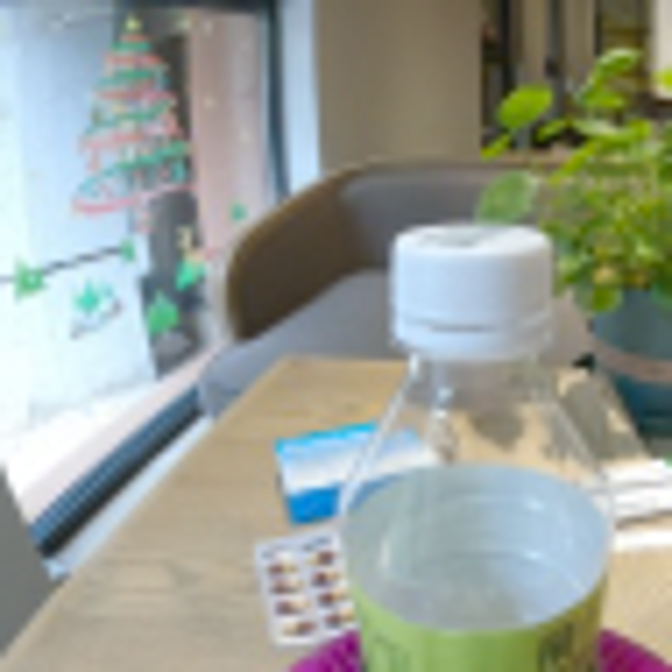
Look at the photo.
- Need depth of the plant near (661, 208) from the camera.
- It's 37.3 centimetres away.
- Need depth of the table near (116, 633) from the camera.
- It's 31.4 centimetres away.
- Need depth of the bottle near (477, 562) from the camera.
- It's 9.2 centimetres away.
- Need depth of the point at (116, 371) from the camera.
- It's 123.6 centimetres away.
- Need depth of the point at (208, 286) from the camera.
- It's 153.0 centimetres away.
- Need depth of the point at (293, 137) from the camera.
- It's 178.8 centimetres away.
